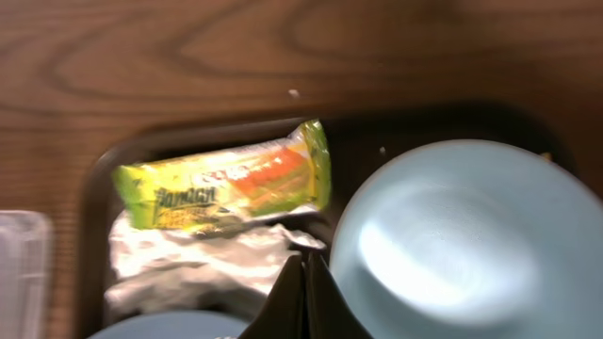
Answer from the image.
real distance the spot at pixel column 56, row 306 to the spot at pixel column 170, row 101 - 17 cm
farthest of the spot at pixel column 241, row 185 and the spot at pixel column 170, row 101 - the spot at pixel column 170, row 101
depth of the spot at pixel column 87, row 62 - 25 cm
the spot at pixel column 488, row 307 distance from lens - 16 cm
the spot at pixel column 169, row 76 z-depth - 23 cm
